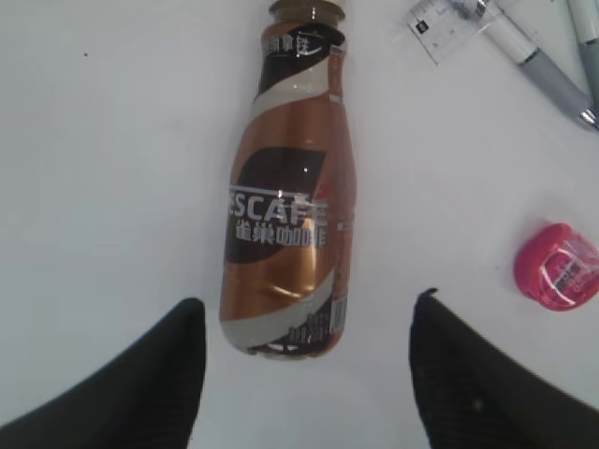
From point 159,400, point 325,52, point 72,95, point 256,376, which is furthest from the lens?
point 256,376

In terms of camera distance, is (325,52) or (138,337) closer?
(325,52)

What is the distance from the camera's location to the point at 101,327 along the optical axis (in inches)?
9.52

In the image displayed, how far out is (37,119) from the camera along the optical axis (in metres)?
0.229

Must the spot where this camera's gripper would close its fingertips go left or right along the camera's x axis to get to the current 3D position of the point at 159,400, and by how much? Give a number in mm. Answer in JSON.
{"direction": "left", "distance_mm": 29}

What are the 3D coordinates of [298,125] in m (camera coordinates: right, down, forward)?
(-0.001, -0.034, 0.186)

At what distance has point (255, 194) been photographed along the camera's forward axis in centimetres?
18.6

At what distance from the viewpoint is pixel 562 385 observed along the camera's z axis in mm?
260

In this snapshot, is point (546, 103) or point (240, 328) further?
point (546, 103)

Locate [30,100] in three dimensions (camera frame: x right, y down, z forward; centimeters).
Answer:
(-13.2, -5.3, 22.7)

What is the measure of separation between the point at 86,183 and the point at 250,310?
0.111 meters

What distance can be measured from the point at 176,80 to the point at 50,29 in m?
0.064

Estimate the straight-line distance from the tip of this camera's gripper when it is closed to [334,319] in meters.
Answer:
0.079

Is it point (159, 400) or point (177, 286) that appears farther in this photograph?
point (177, 286)

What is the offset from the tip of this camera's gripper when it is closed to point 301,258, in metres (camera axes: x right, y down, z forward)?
(-0.002, -0.012, 0.064)

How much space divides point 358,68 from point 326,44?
0.047 m

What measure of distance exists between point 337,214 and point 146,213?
104mm

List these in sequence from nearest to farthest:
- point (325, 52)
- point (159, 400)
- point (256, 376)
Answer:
point (159, 400) → point (325, 52) → point (256, 376)

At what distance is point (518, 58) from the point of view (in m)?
0.233

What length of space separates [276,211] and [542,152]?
0.153 meters

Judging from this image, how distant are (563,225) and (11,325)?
0.944ft

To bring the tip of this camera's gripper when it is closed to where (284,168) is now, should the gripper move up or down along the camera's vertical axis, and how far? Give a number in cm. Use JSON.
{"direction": "up", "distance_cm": 4.8}

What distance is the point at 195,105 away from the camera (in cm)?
23.2

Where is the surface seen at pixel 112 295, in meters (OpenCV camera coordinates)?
(-0.097, 0.045, 0.240)

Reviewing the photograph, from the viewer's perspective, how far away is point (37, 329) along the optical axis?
24.0cm

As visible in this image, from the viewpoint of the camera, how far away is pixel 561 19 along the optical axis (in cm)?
23.7

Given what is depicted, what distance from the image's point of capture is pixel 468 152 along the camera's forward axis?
0.242 metres
